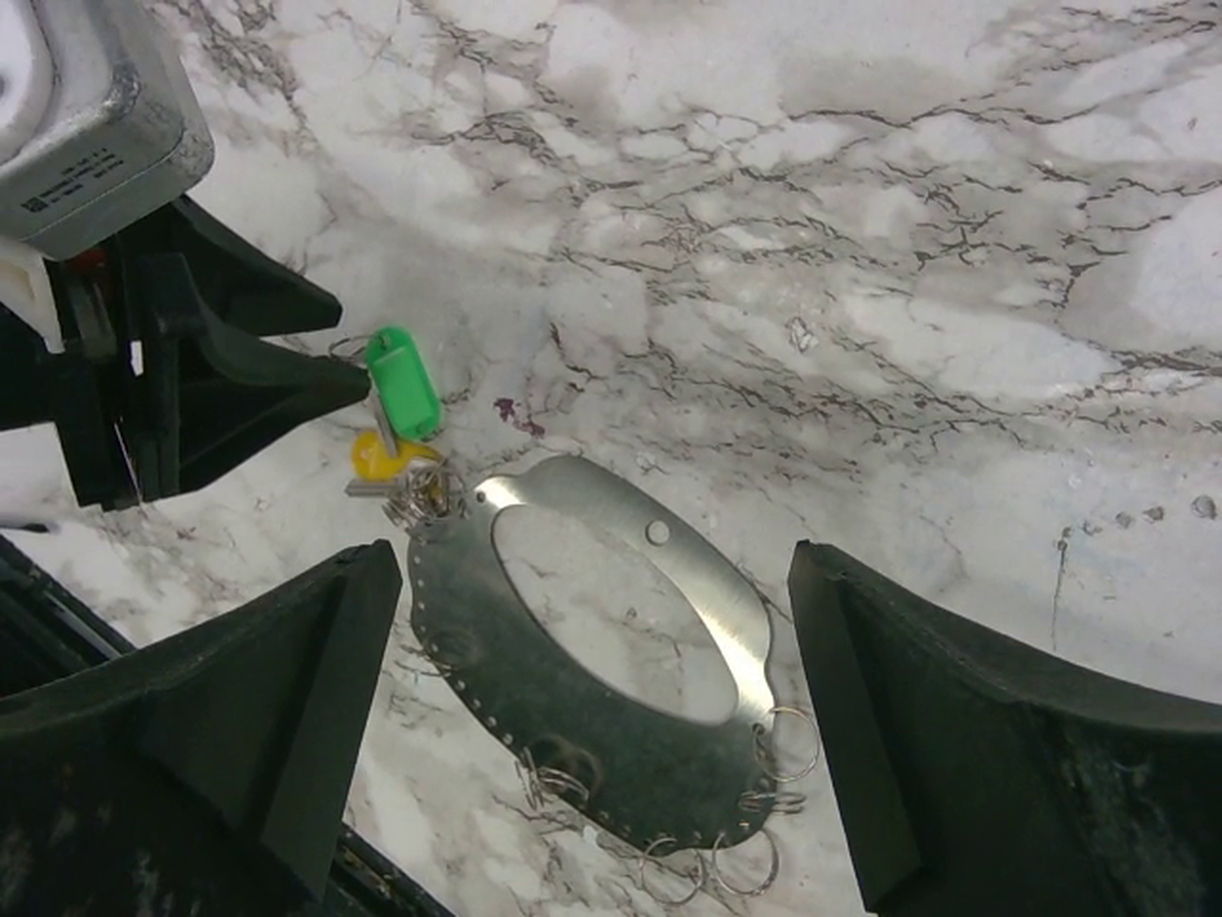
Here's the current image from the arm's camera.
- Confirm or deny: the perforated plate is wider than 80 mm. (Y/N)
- Y.
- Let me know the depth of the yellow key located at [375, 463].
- The yellow key located at [375, 463] sits 318 mm from the camera.
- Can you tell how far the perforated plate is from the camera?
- The distance between the camera and the perforated plate comes out to 271 mm.
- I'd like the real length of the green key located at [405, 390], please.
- At its longest, the green key located at [405, 390] measures roughly 48 mm.
